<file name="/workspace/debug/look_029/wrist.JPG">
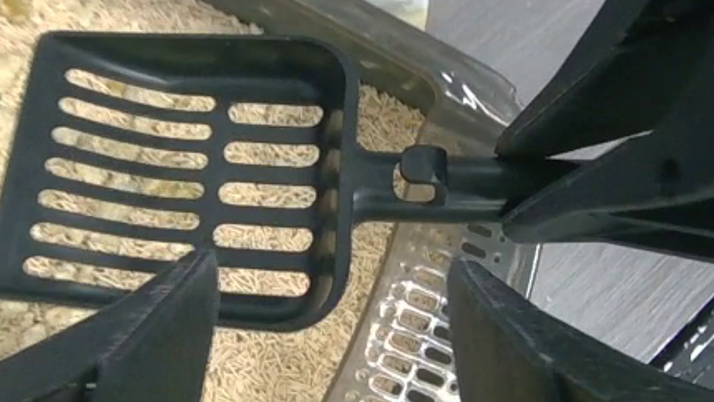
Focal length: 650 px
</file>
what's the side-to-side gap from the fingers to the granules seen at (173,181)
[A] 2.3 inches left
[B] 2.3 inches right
A

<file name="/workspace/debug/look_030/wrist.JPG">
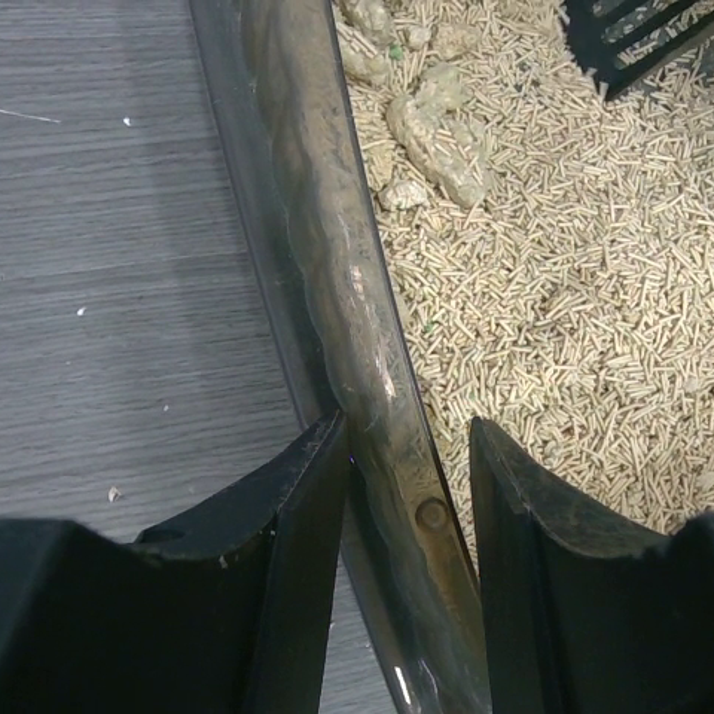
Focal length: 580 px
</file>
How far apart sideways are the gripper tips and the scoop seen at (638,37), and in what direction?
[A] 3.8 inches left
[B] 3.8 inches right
B

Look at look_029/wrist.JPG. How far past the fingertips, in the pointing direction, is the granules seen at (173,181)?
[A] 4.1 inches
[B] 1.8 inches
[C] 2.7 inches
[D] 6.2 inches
C

